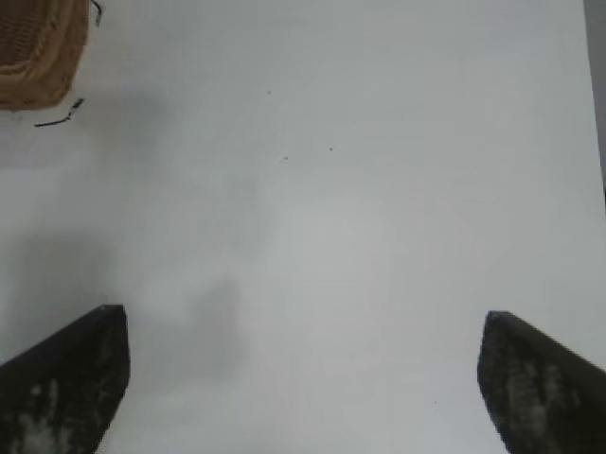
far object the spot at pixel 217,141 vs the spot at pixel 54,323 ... The spot at pixel 217,141.
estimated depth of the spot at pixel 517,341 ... 4.1 inches.
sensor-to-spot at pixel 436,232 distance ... 15.6 inches.
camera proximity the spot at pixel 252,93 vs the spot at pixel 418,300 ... The spot at pixel 418,300.
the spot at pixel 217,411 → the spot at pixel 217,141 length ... 8.7 inches.
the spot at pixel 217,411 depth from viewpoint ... 13.2 inches.
